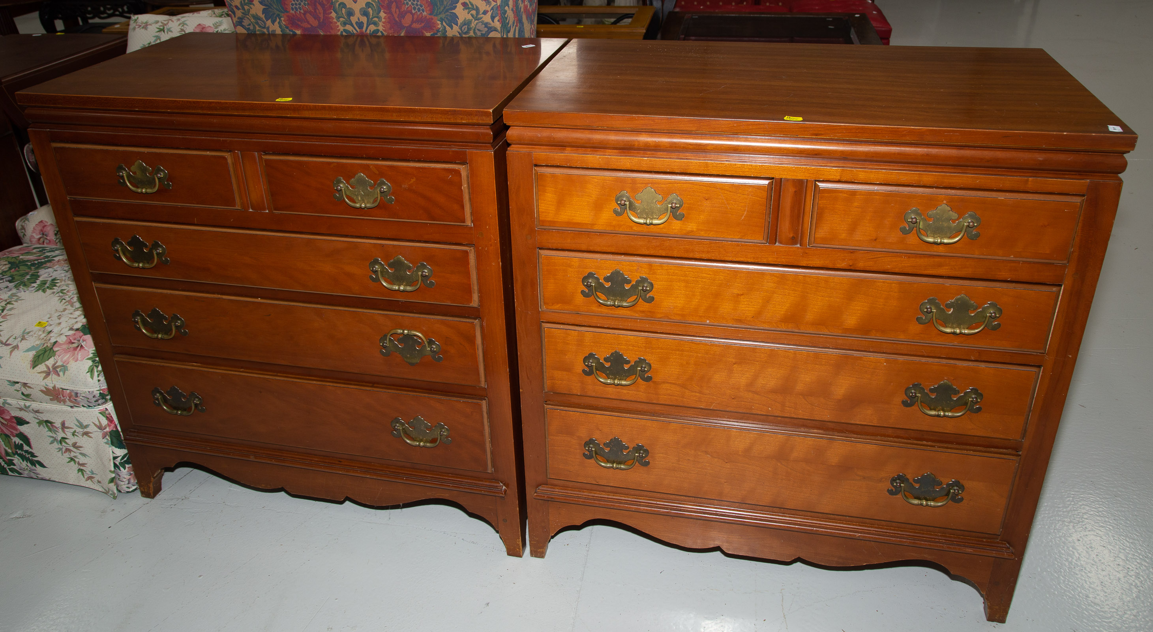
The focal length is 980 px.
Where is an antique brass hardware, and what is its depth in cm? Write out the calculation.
Pixel: (959, 315)
Opposite edges: (918, 316), (999, 317)
Span in the image = sqrt((999 - 918)^2 + (317 - 316)^2) = 81 px
Physical span ≈ 12.1 cm
Depth = focal length * physical span / span in the image = 980 * 12.1 / 81 = 146.4 cm
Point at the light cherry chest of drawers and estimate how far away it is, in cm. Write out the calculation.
Pixel: (805, 294)
Opposite edges: (519, 299), (1091, 290)
Span in the image = sqrt((1091 - 519)^2 + (299 - 290)^2) = 572 px
Physical span ≈ 89.1 cm
Depth = focal length * physical span / span in the image = 980 * 89.1 / 572 = 152.7 cm
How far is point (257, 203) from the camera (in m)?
1.646
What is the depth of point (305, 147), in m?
1.579
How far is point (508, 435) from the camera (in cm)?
173.0
